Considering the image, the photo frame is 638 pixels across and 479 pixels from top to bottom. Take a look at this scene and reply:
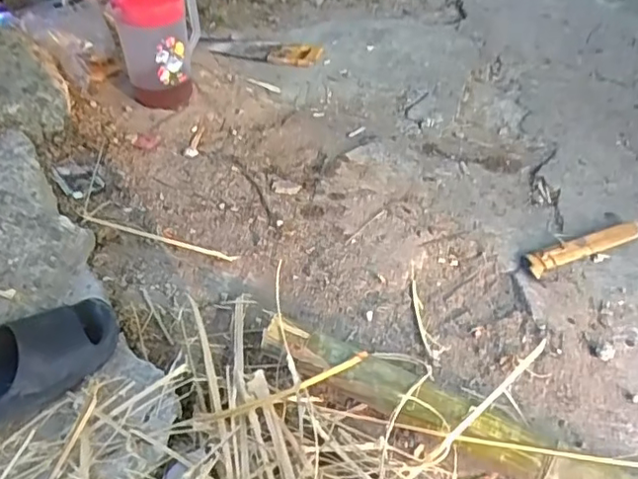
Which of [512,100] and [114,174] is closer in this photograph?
[114,174]

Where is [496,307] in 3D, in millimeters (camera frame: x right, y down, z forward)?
(312, 120, 1000)

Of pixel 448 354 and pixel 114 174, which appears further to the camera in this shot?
pixel 114 174

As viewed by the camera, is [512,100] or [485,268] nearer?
[485,268]

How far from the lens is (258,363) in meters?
0.919

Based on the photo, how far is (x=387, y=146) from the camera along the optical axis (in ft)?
4.479

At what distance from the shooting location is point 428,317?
991mm

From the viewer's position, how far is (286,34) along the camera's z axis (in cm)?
212.1

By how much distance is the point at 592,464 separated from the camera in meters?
0.700

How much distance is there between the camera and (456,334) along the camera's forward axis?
3.124 feet

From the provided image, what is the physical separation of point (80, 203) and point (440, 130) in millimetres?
857

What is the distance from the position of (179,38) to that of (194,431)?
0.990 metres

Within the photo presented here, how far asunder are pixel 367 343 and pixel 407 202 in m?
0.379

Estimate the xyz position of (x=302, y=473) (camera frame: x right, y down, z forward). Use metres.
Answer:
(-0.021, 0.302, 0.741)

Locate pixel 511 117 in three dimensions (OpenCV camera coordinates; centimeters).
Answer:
(48.0, -30.5, 142.7)

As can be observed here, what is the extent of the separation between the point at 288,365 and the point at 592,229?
2.214 ft

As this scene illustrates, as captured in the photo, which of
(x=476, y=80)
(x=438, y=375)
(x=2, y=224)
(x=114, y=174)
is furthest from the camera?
(x=476, y=80)

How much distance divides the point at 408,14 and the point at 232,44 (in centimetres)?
77.4

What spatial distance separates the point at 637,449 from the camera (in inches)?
31.24

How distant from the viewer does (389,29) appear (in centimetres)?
210.5

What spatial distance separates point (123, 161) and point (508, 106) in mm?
952

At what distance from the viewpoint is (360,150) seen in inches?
53.26

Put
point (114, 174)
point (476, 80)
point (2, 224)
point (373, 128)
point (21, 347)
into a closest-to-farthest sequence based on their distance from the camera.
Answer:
point (21, 347)
point (2, 224)
point (114, 174)
point (373, 128)
point (476, 80)
